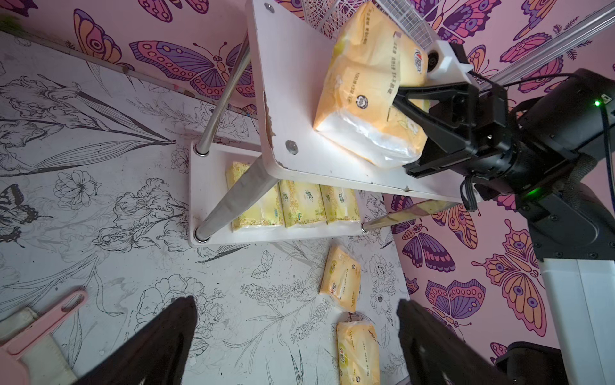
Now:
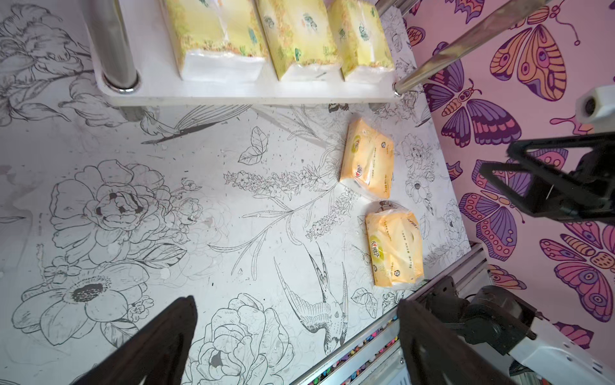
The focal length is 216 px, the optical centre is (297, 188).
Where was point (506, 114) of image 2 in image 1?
[444, 250]
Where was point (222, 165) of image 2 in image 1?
[241, 279]
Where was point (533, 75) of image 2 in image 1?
[457, 227]
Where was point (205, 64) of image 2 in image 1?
[248, 229]
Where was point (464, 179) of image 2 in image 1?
[420, 294]
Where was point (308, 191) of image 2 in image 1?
[296, 301]
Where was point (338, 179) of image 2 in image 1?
[318, 292]
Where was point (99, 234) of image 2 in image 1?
hidden
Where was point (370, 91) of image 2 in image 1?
[344, 230]
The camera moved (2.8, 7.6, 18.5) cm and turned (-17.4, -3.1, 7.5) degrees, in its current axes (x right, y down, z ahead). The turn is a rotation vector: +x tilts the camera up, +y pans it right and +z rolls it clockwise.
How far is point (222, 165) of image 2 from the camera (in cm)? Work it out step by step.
Same point in image 1: (241, 279)
Lens distortion: small, but non-square pixels can throw off triangulation
Depth by eye ≈ 30.2 cm
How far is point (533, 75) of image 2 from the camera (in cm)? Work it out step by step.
Same point in image 1: (457, 227)
Lens distortion: small, but non-square pixels can throw off triangulation
Depth by eye ≈ 48.3 cm
